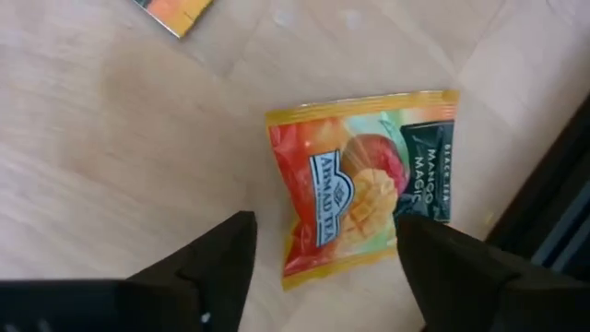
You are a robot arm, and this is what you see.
<question>How far from the camera would you say the point at (135, 200) is?
(A) 1.8 inches (B) 7.6 inches (C) 3.6 inches (D) 15.8 inches</question>
<answer>C</answer>
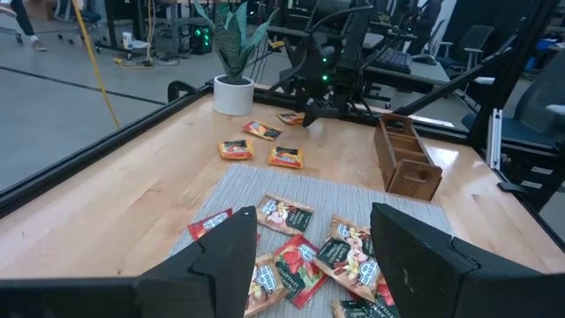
<question>How far from the camera would you say the point at (205, 70) is?
(A) 156.2 inches (B) 73.9 inches (C) 330.2 inches (D) 698.0 inches</question>
<answer>A</answer>
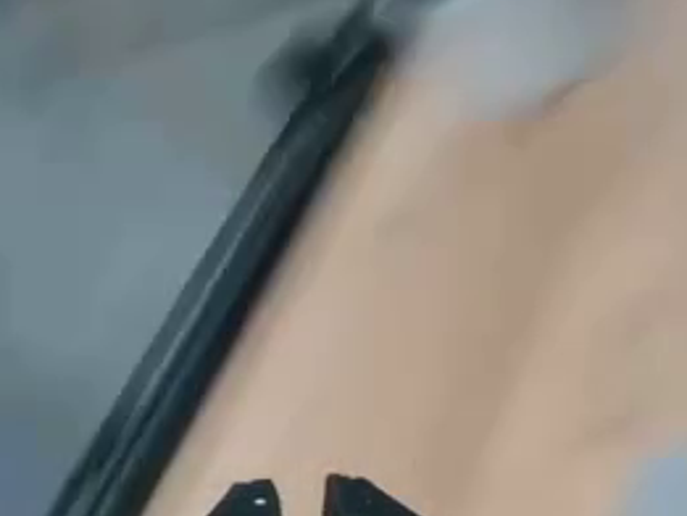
<question>How far from the camera would you say the point at (659, 214) is?
(A) 28.1 inches (B) 14.8 inches</question>
<answer>B</answer>
